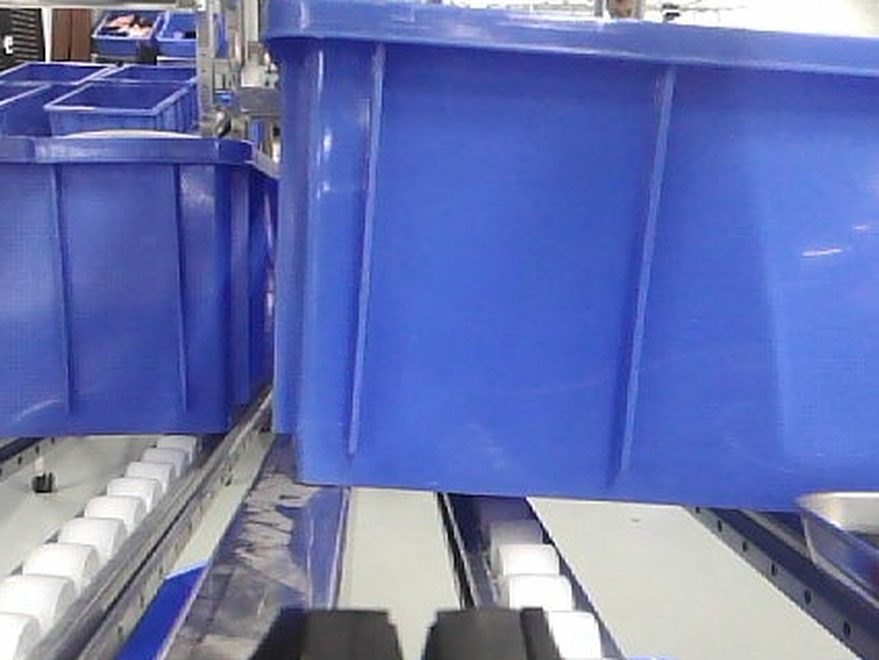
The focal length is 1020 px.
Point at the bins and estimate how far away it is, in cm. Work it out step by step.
Position in the image: (669, 258)
Endpoints: (660, 501), (684, 27)
Span in pixels = sqrt((684 - 660)^2 + (501 - 27)^2) = 475 px
Real span ≈ 17.1 cm
Distance from the camera = focal length * real span / span in pixels = 1020 * 17.1 / 475 = 36.7 cm
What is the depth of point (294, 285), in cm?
36.5
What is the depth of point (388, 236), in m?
0.359
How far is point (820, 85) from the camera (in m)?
0.355
